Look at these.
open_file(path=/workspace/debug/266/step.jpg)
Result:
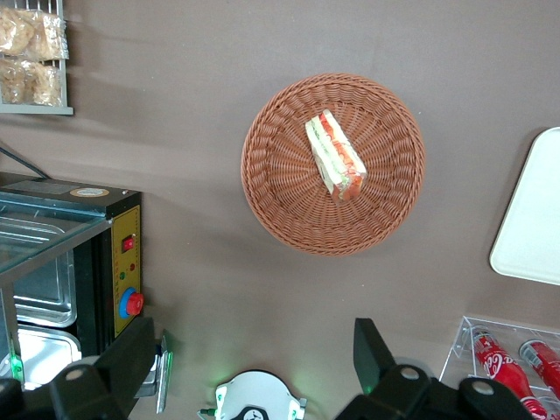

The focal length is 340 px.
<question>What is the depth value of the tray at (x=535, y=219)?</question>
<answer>The camera is 58.9 cm from the tray at (x=535, y=219).</answer>
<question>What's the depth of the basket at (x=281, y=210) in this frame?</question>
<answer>The basket at (x=281, y=210) sits about 61.1 cm away.</answer>
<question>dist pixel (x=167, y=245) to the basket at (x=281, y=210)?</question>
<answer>~24.3 cm</answer>
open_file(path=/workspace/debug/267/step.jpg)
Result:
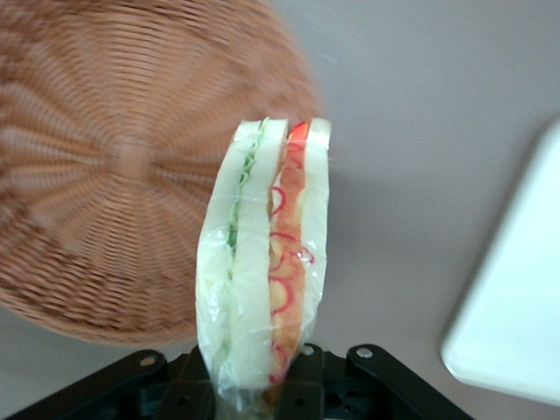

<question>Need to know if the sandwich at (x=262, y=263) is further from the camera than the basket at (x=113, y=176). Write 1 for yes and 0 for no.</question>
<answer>0</answer>
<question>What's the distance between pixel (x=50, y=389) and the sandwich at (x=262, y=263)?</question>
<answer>That's roughly 36.9 cm.</answer>
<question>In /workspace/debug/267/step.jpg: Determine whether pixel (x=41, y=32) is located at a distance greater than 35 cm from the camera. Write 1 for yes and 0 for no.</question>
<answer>0</answer>
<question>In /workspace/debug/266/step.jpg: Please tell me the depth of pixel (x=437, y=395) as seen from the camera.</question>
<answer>It's about 10.1 cm away.</answer>
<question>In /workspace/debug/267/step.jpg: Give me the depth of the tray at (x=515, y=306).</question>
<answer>I'd estimate 32.2 cm.</answer>
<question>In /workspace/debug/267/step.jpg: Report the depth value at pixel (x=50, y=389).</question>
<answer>The camera is 35.2 cm from pixel (x=50, y=389).</answer>
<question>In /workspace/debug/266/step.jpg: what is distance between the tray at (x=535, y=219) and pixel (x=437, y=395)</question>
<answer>They're about 63.0 cm apart.</answer>
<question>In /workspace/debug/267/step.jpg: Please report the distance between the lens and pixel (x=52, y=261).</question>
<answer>The camera is 28.7 cm from pixel (x=52, y=261).</answer>
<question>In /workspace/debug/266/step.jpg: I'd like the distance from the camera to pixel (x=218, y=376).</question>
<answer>That's 75.1 cm.</answer>
